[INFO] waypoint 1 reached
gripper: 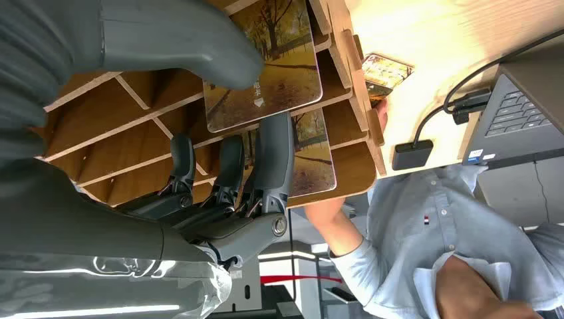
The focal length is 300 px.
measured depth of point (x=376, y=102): 34 cm.
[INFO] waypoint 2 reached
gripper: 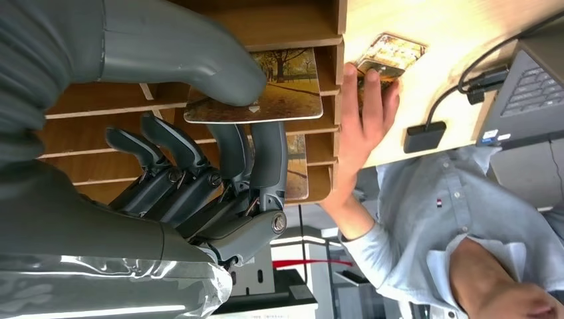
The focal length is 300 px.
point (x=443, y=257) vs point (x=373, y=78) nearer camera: Point (x=373, y=78).
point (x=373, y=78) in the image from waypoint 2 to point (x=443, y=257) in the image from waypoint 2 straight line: 46 cm.
